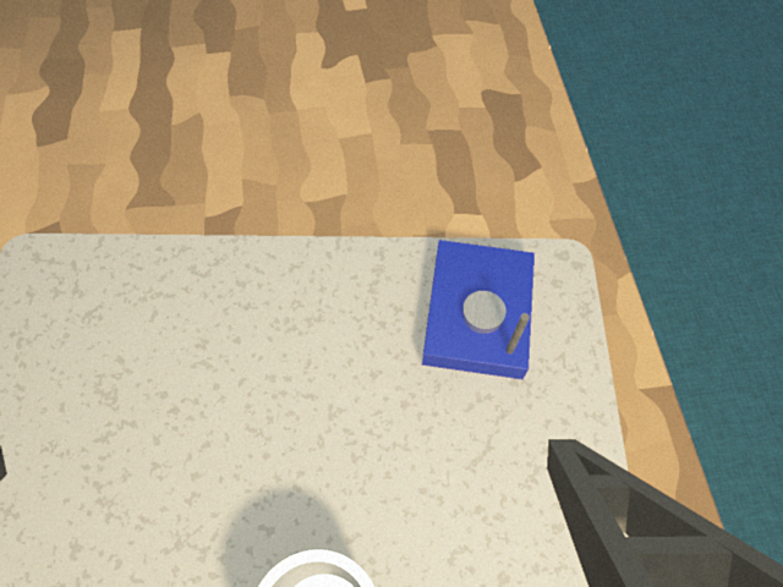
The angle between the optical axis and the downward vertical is 28 deg.
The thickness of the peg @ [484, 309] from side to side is 2.7 centimetres.
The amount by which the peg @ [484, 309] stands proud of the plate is 0.7 centimetres.
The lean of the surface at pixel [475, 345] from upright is 90 deg.
